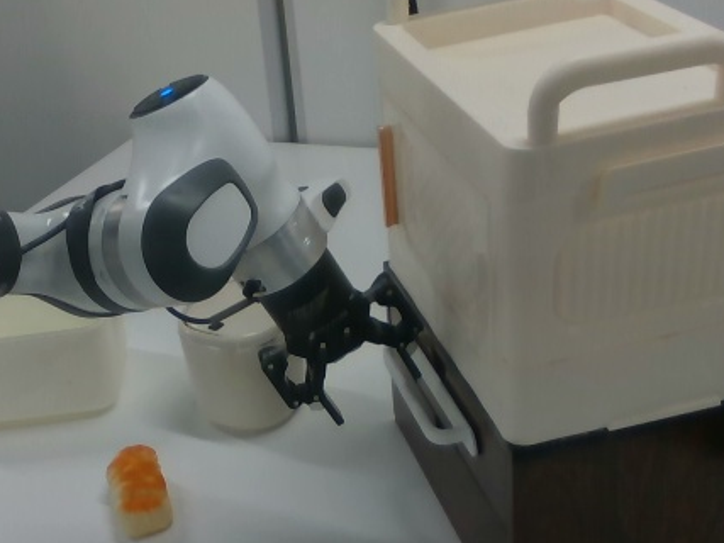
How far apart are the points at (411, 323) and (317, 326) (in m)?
0.10
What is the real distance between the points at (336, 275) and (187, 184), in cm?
18.1
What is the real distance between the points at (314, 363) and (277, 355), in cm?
3.4
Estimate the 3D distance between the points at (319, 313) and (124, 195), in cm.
20.2
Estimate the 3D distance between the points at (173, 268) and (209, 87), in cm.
14.6
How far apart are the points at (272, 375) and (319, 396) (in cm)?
5.1
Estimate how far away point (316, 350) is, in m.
0.91
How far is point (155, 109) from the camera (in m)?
0.76
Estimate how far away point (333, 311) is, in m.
0.87
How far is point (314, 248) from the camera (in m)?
0.84
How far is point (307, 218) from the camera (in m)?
0.84
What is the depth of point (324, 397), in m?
0.95
